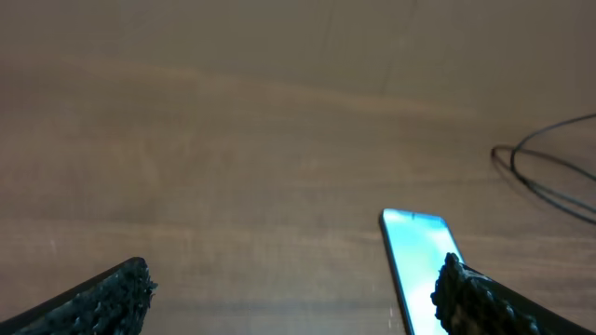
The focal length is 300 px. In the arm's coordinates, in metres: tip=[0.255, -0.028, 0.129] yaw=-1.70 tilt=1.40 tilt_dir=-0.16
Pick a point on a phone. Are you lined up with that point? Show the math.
Phone: at (416, 234)
Where the gripper would land, going straight down: below the picture
Offset right in the picture ~ 0.151 m
Offset up in the picture ~ 0.156 m
Picture right, in the arm's axes = (cos(yaw), sin(yaw)) = (cos(-1.70), sin(-1.70)) = (-0.129, -0.992)
Picture up, in the arm's axes = (-sin(yaw), cos(yaw)) = (0.992, -0.129)
Move = offset right * picture right + offset up * picture up = 0.151 * (-0.129, -0.992) + 0.156 * (0.992, -0.129) = (0.135, -0.170) m
New position = tip + move = (0.255, -0.028) + (0.135, -0.170) = (0.390, -0.198) m
Length of the move = sqrt(0.135**2 + (-0.170)**2) = 0.217 m
Lined up (within 0.02 m)? 0.217 >= 0.02, so no
